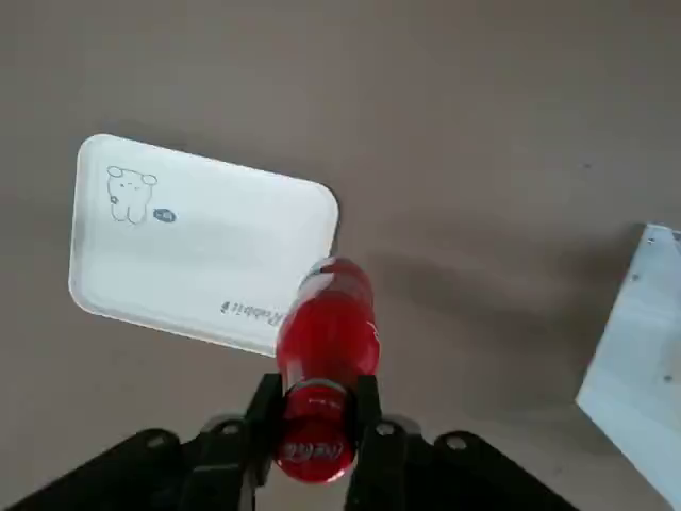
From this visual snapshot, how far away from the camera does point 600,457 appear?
53.8 centimetres

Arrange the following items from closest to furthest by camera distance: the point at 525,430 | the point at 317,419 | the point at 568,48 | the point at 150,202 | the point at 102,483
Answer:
1. the point at 102,483
2. the point at 317,419
3. the point at 568,48
4. the point at 150,202
5. the point at 525,430

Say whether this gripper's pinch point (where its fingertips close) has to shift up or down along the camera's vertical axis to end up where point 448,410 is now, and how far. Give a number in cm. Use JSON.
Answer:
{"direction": "down", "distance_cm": 14.3}

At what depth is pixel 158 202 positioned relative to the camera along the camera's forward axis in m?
0.489

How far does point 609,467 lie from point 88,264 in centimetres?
72.2

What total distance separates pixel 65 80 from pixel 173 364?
361mm

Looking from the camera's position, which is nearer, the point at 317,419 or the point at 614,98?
the point at 317,419

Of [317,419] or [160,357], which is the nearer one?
[317,419]

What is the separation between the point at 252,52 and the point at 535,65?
305 millimetres

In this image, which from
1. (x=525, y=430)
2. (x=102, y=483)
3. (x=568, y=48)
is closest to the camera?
(x=102, y=483)

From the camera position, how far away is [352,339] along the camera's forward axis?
178 millimetres

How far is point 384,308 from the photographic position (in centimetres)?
50.6

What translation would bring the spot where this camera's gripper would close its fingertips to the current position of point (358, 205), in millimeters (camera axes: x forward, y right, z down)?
(324, 27, -115)

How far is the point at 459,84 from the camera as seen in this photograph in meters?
0.445

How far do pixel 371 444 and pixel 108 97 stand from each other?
20.13 inches

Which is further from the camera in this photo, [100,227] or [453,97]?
[100,227]

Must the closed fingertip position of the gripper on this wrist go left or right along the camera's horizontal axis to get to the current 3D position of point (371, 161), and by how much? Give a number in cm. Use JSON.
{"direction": "right", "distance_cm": 4.2}

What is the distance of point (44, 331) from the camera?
0.536m

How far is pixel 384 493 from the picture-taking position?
78 mm

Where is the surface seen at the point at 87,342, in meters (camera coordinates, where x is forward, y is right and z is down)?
(0.537, -0.334, 0.106)

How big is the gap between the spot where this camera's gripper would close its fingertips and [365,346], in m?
0.033

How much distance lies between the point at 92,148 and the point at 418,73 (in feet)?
1.256

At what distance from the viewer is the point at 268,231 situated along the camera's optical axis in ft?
1.603

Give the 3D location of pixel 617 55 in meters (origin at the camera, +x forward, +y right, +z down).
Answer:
(0.431, 0.290, -0.217)

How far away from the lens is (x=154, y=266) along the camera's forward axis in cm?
50.7

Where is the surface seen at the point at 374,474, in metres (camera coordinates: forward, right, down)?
(0.085, 0.007, 0.044)

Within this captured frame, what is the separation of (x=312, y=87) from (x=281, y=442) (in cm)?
40.8
